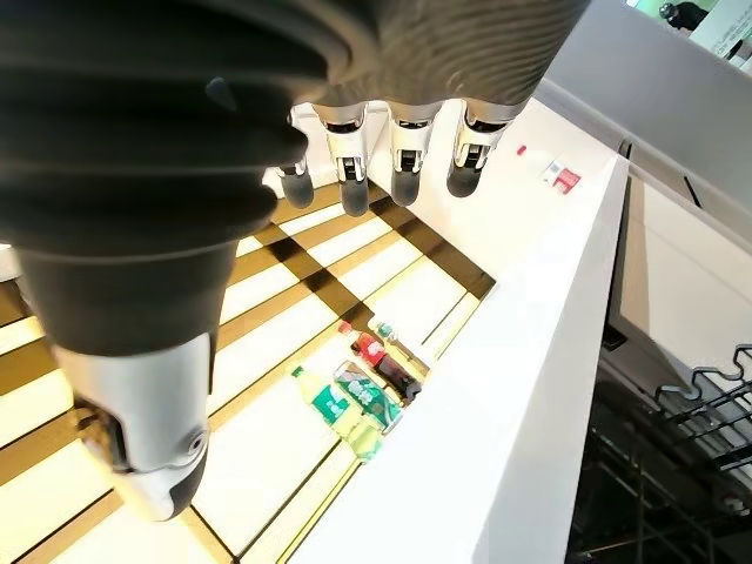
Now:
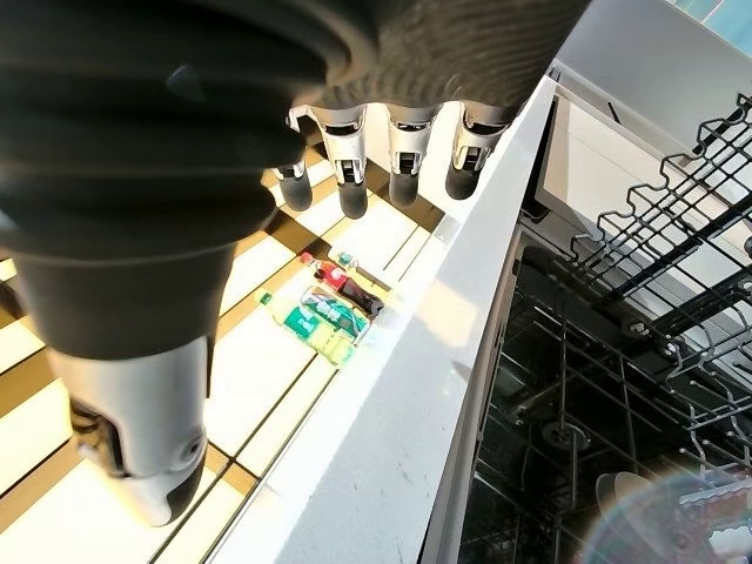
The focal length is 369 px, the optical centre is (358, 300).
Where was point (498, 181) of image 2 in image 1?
[569, 324]
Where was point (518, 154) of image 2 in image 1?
[592, 275]
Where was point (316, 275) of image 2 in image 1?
[352, 347]
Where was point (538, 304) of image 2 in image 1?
[609, 448]
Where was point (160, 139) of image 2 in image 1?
on the gripper
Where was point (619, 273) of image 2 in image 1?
[718, 440]
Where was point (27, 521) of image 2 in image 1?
out of view
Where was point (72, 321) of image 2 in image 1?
on the gripper
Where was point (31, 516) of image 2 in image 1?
out of view
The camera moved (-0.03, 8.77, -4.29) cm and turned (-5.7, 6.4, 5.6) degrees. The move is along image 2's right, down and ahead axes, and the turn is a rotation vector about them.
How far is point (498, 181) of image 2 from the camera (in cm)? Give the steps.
Match in image 1: (569, 324)
Lens distortion: small
Without the rotation = (569, 324) rotated by (5.7, -6.4, -5.6) degrees = (517, 269)
Shift in y = 269 − 181 = 88 px
Pixels from centre = 269 − 300 = -31 px
Depth = (focal length × move down − pixels from centre × move ahead) ÷ shift = (369 × 8.77 − (-31) × (-4.29)) ÷ 88 = (3236.13 − 132.99) ÷ 88 = 3103.14 ÷ 88 = 35.3 cm
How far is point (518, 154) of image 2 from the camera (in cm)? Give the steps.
Match in image 1: (592, 275)
Lens distortion: small
Without the rotation = (592, 275) rotated by (5.7, -6.4, -5.6) degrees = (536, 221)
Shift in y = 221 − 154 = 67 px
Pixels from centre = 221 − 300 = -79 px
Depth = (focal length × move down − pixels from centre × move ahead) ÷ shift = (369 × 8.77 − (-79) × (-4.29)) ÷ 67 = (3236.13 − 338.91) ÷ 67 = 2897.22 ÷ 67 = 43.2 cm
